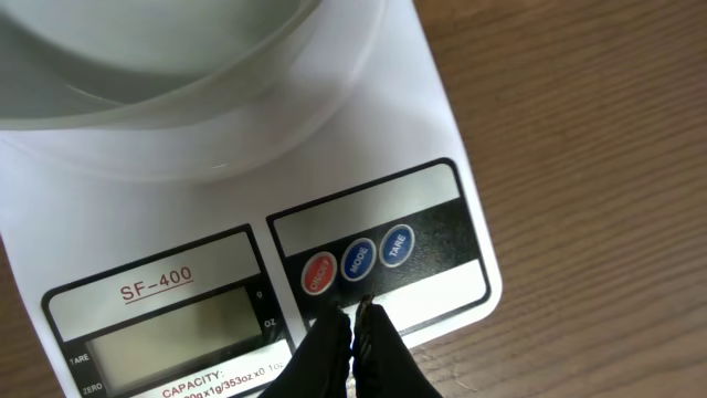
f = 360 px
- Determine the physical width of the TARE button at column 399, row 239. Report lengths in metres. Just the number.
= 0.012
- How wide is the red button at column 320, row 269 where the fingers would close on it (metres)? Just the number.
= 0.011
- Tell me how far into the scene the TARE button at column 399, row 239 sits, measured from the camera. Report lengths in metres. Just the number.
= 0.126
